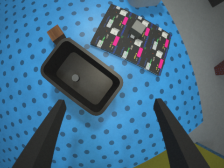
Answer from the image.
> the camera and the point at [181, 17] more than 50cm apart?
Yes
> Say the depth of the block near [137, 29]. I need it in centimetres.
It's 25.7cm away.
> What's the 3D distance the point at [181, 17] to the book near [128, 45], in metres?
Just about 1.559m.
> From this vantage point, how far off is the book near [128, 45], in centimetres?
28.3cm from the camera.
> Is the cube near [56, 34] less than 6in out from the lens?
No
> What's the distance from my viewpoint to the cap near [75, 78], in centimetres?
Approximately 24.7cm.
